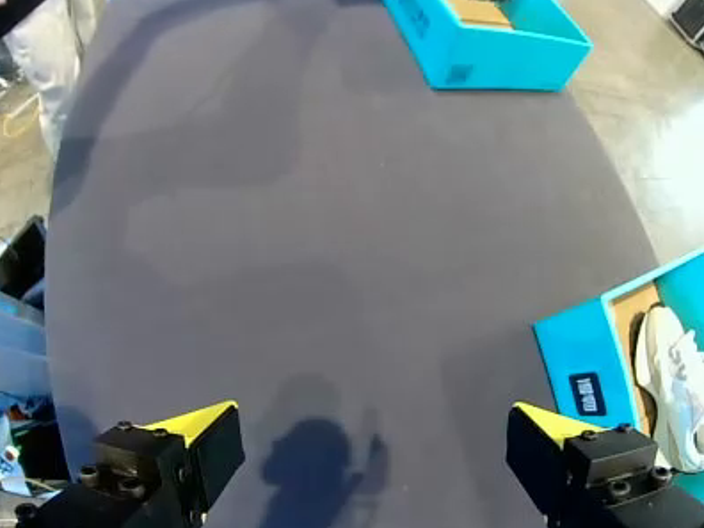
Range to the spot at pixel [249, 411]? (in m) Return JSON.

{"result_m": 0.386}

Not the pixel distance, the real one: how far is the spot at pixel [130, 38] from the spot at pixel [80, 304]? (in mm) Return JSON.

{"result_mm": 551}

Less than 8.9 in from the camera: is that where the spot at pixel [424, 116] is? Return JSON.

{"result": false}

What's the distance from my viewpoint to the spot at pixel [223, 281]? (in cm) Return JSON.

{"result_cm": 43.3}

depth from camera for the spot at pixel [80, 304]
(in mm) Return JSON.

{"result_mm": 399}

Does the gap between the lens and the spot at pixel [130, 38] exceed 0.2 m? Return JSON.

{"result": true}

